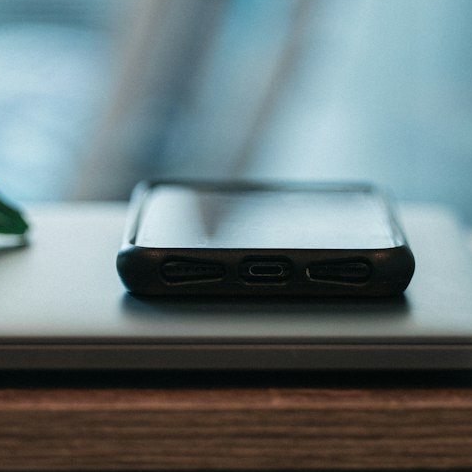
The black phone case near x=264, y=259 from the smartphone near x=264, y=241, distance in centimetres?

1.1 centimeters

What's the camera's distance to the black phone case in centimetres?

58.2 centimeters

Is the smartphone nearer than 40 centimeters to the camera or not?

no

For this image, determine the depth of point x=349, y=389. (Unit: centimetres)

55.6 centimeters

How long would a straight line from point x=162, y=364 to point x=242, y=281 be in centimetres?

4.2 centimeters

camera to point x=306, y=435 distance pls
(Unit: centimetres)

54.7 centimeters

